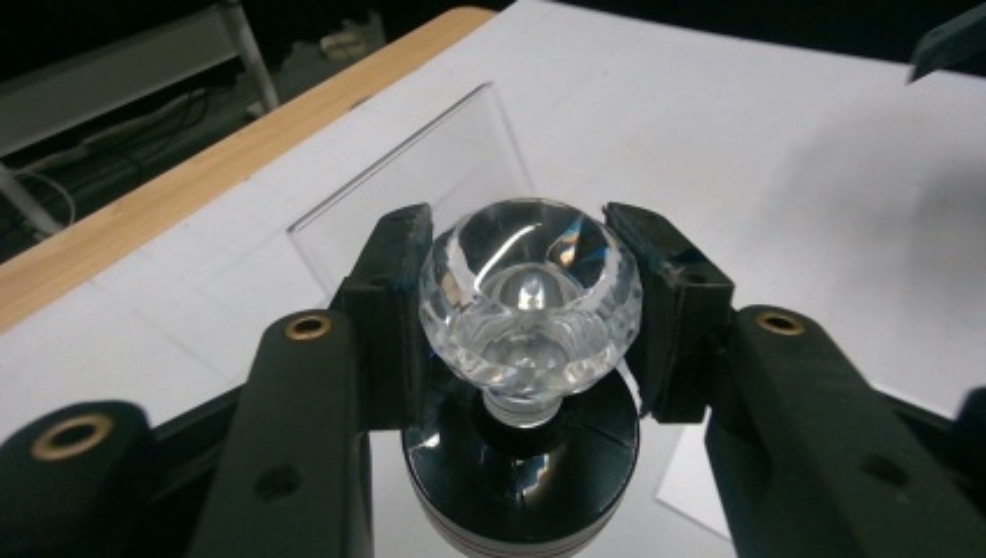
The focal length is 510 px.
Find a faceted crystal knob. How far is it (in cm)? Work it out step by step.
Position in the image: (531, 291)
Opposite edges: (449, 364), (612, 233)
Apparent size = √((612 − 449)² + (364 − 233)²) = 209 px
True size ≈ 4.0 cm
Distance = focal length × true size / apparent size = 510 × 4.0 / 209 = 9.8 cm
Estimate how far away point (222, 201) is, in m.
0.359
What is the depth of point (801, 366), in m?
0.067
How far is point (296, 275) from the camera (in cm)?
30.5
